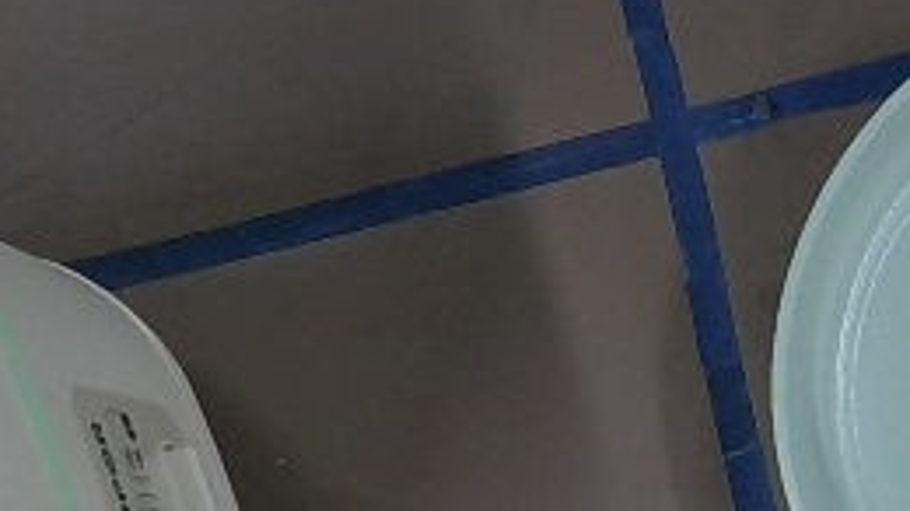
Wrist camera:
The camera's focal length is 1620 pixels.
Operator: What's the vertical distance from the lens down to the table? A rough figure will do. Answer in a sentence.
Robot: The camera is 43 cm above the table.
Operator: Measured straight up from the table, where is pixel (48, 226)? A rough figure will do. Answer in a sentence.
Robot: Pixel (48, 226) is 0 cm above the table.
